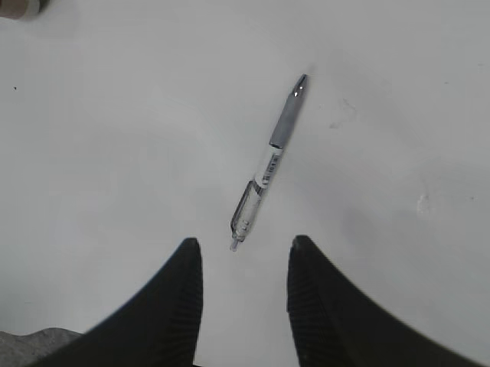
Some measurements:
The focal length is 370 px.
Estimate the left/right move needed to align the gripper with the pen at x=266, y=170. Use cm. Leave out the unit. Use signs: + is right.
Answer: 2.1
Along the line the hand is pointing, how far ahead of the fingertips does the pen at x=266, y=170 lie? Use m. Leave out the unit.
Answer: 0.163
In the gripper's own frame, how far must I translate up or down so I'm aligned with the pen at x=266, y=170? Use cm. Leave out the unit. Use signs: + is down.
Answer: 4.8
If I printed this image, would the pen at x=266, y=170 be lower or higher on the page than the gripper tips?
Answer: higher
